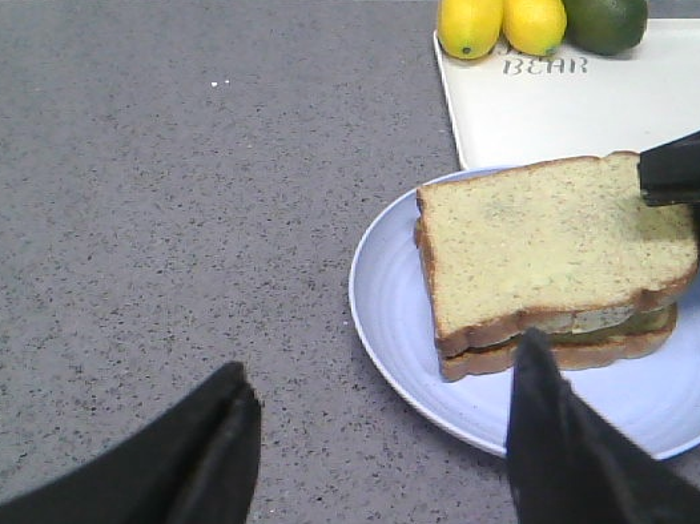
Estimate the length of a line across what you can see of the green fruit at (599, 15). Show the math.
Actual span: about 7.0 cm
Endpoints: (567, 15), (647, 15)
Span in pixels = 647 - 567 = 80 px
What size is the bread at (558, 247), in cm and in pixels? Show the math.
Actual span: about 14.5 cm
Endpoints: (425, 273), (693, 222)
Span in pixels = sqrt((693 - 425)^2 + (273 - 222)^2) = 273 px
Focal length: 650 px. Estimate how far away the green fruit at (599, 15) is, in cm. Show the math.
Distance = focal length * actual span / span in pixels = 650 * 7.0 / 80 = 56.9 cm
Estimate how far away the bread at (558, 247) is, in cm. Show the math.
Distance = focal length * actual span / span in pixels = 650 * 14.5 / 273 = 34.5 cm
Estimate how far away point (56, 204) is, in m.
0.46
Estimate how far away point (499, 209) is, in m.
0.37
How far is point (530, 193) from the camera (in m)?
0.38
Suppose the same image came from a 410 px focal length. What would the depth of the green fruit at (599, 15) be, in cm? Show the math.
Distance = focal length * actual span / span in pixels = 410 * 7.0 / 80 = 35.9 cm
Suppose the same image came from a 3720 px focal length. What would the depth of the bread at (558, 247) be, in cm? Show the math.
Distance = focal length * actual span / span in pixels = 3720 * 14.5 / 273 = 197.6 cm
